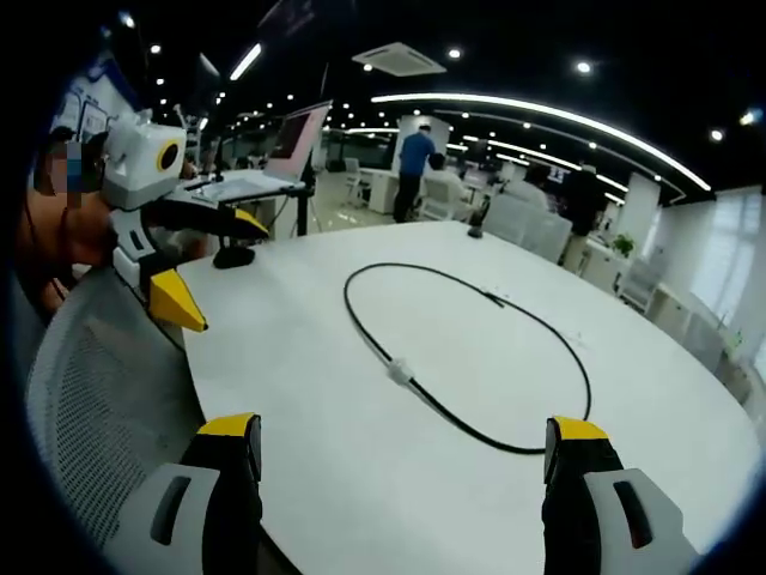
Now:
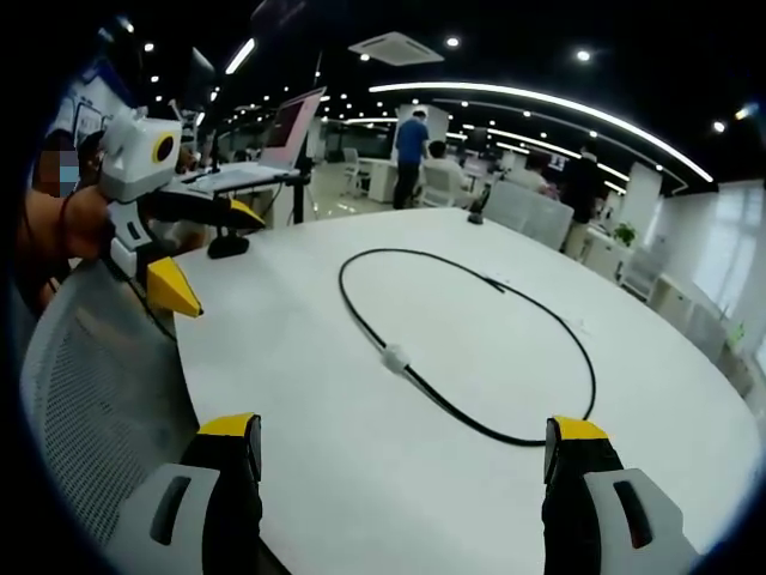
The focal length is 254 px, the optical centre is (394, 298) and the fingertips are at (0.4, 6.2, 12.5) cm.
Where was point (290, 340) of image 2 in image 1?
[297, 352]
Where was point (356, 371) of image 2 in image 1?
[362, 383]
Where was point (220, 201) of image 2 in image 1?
[225, 211]
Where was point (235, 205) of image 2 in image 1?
[239, 214]
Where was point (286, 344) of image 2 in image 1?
[294, 356]
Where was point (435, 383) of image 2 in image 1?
[437, 396]
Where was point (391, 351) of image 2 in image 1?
[397, 365]
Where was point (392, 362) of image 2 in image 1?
[397, 375]
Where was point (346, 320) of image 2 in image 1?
[351, 333]
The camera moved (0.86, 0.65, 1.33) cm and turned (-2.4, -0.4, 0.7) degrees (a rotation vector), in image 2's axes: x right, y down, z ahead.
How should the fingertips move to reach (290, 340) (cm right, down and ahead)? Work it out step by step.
In image 1: (297, 352)
Lens distortion: too large to triangulate
Estimated depth ≈ 29.5 cm
Right of the camera ≈ -13.0 cm
Down from the camera ≈ 5.2 cm
Offset = (right, down, depth) - fingertips = (-13.0, 5.2, 29.5) - (0.4, 6.2, 12.5) = (-13.4, -1.0, 17.0) cm
If I closed now, would that point be between the fingertips? no
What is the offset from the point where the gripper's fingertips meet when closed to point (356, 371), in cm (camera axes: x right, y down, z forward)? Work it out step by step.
In image 1: (362, 383)
Lens distortion: small
With the camera's turn undone = (362, 383) rotated by (2.4, 0.4, -0.7) degrees = (365, 372)
Disparity in x = 365 - 356 = 9 px, too small to triangulate
Estimated depth ≈ 27.4 cm
Right of the camera ≈ -4.3 cm
Down from the camera ≈ 8.2 cm
Offset = (right, down, depth) - fingertips = (-4.3, 8.2, 27.4) - (0.4, 6.2, 12.5) = (-4.7, 2.0, 14.9) cm
If I closed now, would that point be between the fingertips? no
